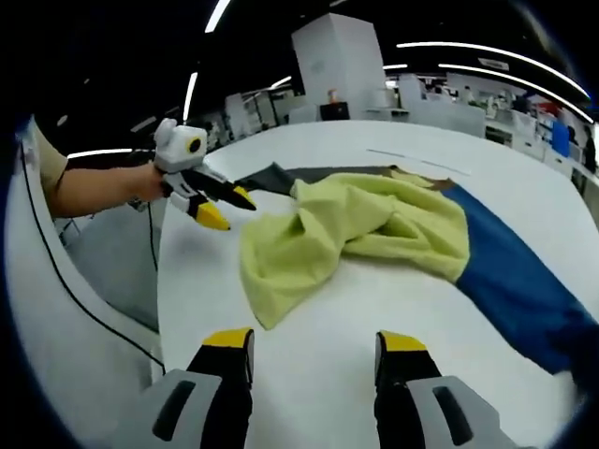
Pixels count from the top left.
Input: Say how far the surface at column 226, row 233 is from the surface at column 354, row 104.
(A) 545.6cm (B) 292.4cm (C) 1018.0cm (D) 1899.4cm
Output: B
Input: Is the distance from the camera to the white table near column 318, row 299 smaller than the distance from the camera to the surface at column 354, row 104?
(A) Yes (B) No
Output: A
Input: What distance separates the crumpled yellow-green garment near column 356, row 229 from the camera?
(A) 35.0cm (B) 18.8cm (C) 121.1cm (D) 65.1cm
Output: B
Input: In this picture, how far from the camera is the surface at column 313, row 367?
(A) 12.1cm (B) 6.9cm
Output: A
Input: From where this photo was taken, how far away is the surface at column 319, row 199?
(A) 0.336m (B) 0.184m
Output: B
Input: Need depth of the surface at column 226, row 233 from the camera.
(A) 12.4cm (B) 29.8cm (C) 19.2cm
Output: B
